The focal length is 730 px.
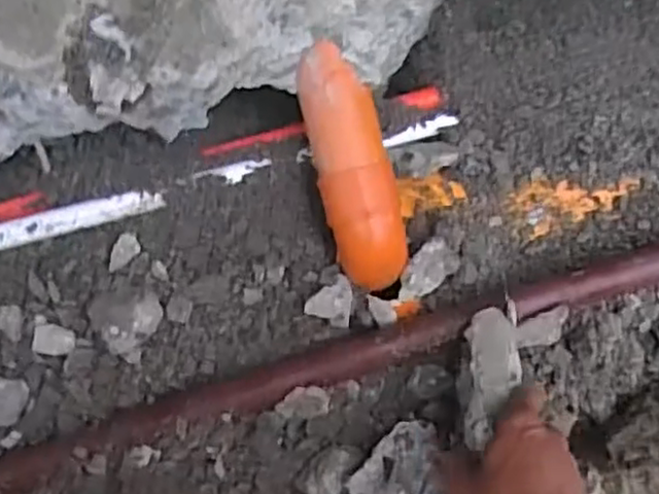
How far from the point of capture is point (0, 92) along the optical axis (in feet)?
1.730

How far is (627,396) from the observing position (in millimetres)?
657

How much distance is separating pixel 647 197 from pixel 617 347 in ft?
0.458

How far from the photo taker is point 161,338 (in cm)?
62.1

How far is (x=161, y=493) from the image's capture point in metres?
0.564

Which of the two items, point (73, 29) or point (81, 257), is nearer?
point (73, 29)

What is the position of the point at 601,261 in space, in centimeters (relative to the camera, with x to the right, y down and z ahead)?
(22.8, 1.2, 60.3)

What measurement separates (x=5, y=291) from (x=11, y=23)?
0.228 meters

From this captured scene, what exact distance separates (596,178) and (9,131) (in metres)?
0.493

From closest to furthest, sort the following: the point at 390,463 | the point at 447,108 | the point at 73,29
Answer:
the point at 73,29
the point at 390,463
the point at 447,108

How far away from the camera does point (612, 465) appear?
58.3 centimetres

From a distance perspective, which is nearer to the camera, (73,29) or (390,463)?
(73,29)

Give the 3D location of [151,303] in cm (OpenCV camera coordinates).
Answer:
(-14.8, 4.7, 61.4)

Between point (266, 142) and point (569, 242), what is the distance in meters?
0.286

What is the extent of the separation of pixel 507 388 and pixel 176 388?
0.896 ft

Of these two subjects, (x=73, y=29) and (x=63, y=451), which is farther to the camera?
(x=63, y=451)

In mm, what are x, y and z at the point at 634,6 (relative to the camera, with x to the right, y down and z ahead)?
(265, -209, 625)

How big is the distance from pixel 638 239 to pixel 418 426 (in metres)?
0.261

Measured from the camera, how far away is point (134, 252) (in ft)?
2.020

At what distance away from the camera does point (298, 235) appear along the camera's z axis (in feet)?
2.042

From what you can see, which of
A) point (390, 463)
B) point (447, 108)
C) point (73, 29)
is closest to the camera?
point (73, 29)

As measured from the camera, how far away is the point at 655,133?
65.2cm

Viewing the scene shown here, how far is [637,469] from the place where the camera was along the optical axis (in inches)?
22.53
